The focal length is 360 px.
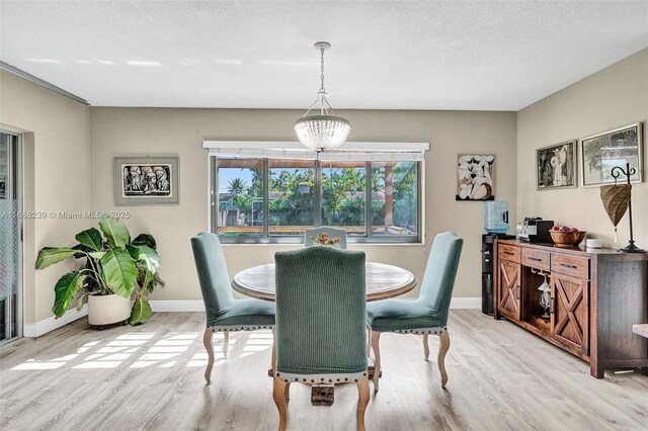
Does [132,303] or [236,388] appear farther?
[132,303]

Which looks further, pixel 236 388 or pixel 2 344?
pixel 2 344

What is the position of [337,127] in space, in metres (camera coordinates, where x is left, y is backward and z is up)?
(-0.10, -2.56, 0.63)

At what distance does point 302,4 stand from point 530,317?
3440 millimetres

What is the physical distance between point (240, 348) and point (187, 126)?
2678mm

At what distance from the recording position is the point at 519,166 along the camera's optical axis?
4395 mm

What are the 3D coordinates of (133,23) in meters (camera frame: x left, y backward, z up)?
(1.26, -2.37, 1.27)

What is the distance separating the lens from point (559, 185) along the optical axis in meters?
3.70

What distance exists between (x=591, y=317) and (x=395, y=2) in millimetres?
2576

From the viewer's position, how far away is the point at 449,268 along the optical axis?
2361mm

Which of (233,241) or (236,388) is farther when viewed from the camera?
(233,241)

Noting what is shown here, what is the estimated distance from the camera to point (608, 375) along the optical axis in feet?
8.50

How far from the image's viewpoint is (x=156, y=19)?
2320 mm

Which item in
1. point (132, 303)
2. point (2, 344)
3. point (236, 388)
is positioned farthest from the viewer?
point (132, 303)

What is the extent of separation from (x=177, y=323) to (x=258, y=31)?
301 centimetres

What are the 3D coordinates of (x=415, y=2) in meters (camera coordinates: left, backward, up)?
(-0.54, -2.12, 1.26)

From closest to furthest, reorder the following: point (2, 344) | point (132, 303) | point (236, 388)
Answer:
point (236, 388) → point (2, 344) → point (132, 303)

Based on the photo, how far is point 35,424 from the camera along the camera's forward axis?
2025 mm

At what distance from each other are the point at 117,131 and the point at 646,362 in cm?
549

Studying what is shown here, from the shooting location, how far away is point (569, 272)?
2.86 meters

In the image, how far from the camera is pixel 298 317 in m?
1.72

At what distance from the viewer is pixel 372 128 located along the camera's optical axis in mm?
4387

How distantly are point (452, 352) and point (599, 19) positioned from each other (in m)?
2.63
